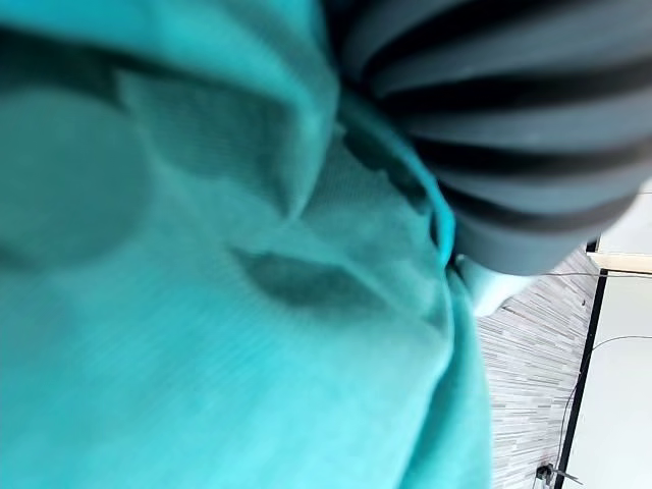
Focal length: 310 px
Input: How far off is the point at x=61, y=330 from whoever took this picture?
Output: Depth: 4.7 centimetres.
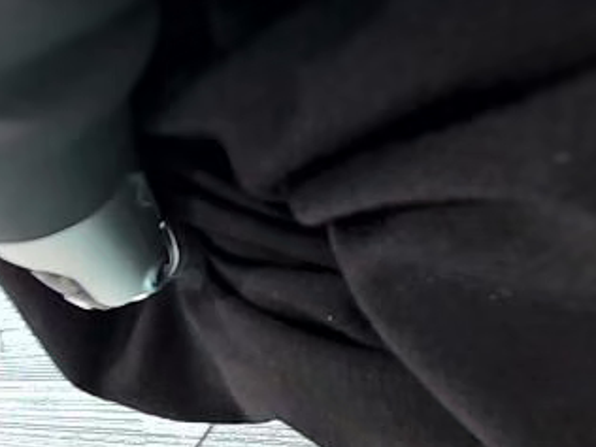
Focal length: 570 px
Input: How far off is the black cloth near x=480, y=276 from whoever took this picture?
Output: Depth: 6.7 centimetres.
